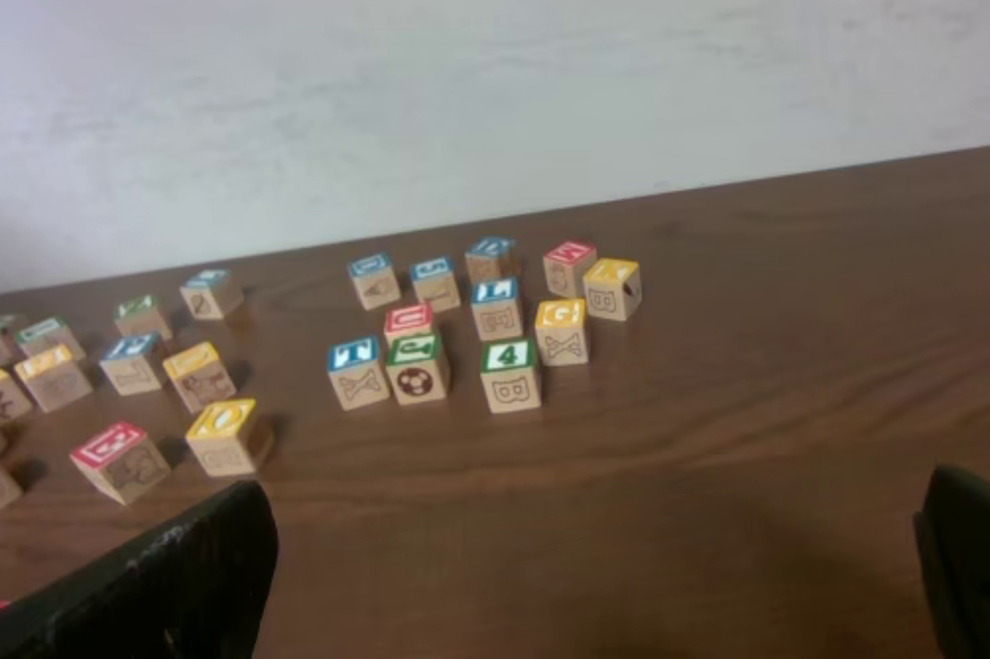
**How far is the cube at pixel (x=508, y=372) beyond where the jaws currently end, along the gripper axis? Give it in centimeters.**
24.1 cm.

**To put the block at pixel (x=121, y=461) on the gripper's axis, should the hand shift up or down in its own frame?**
Down.

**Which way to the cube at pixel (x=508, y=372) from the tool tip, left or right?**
Left.

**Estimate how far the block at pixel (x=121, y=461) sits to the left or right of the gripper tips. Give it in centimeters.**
Left 25.1 cm.

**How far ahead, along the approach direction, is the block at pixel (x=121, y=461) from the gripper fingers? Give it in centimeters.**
20.1 cm.

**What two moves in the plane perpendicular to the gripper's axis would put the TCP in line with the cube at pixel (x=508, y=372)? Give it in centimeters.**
Left 4.4 cm, down 11.6 cm.

